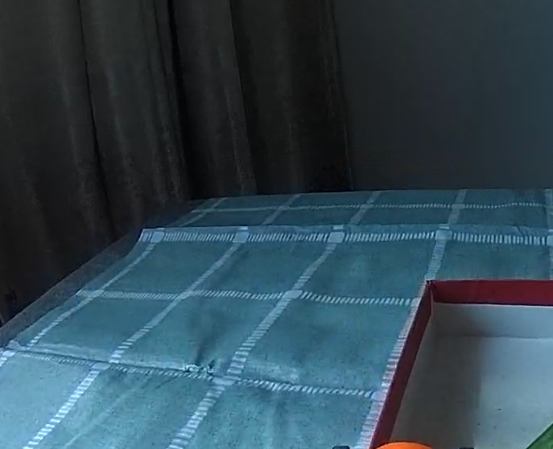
**Would you say the spot at (15,242) sits under 200 cm away from the camera?**
Yes.

**What is the depth separation between the spot at (68,443) and the spot at (477,84), the farther of the two? Tell me briefly.**
By about 86.5 cm.

**Which sits further from the lens, the spot at (96,328) or the spot at (324,9)? Answer in a sentence.**
The spot at (324,9) is the farther one.

**How far away does the spot at (476,393) sit from the point where this was shot? Answer in a sentence.**
It's 27.5 cm away.

**What's the camera depth reading for the spot at (419,86)? Answer in a sentence.**
The camera is 123.6 cm from the spot at (419,86).

**I want to know how far the spot at (15,242) is from the spot at (476,393). Tell me briefly.**
72.2 cm or so.

